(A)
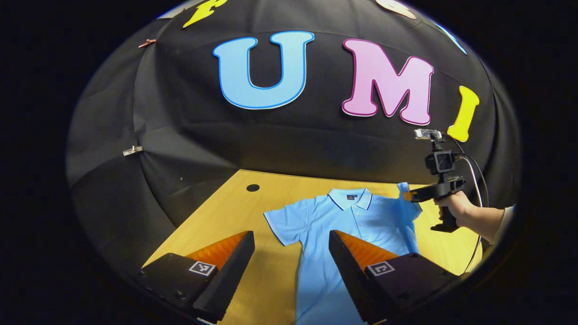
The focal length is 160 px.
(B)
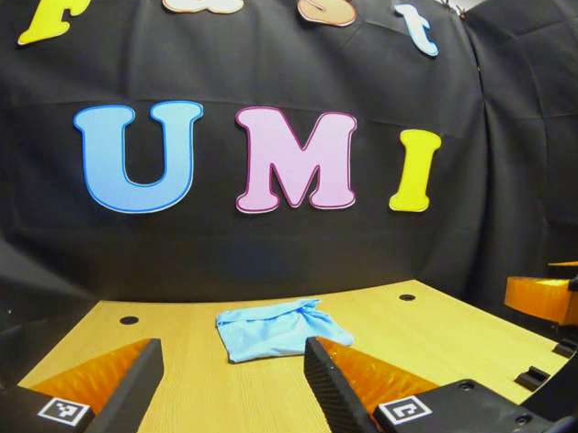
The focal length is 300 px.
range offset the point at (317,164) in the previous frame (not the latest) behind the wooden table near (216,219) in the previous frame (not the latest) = 17.3 cm
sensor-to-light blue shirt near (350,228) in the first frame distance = 37.2 cm
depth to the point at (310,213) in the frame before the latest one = 46.0 cm
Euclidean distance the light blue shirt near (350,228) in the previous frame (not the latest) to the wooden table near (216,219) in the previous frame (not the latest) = 40.3 cm
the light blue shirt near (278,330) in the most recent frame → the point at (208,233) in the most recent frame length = 33.7 cm
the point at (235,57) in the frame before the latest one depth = 37.1 cm
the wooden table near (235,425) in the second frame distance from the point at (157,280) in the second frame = 54.9 cm
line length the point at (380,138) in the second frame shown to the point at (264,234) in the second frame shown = 48.2 cm
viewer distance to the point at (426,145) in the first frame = 41.4 cm
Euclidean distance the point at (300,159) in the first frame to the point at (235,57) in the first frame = 49.5 cm
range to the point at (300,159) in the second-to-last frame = 59.0 cm
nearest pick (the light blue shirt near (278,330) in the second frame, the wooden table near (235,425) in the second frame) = The wooden table
